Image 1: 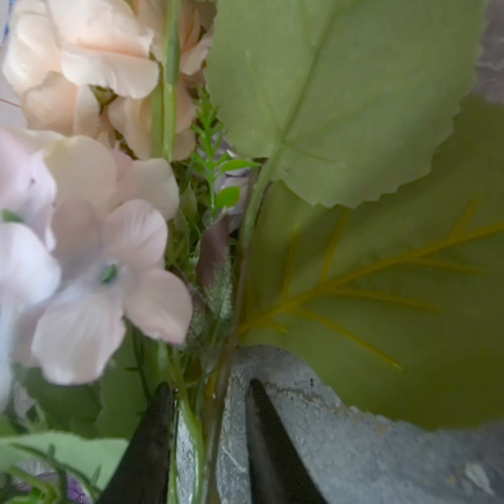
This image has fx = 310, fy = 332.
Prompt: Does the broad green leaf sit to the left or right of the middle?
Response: right

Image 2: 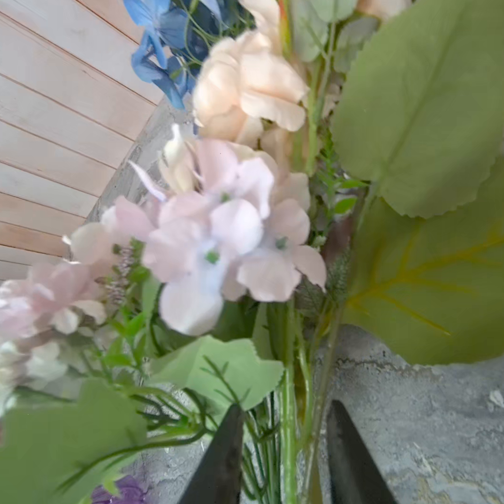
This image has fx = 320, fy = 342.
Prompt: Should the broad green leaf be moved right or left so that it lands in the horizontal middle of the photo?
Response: left

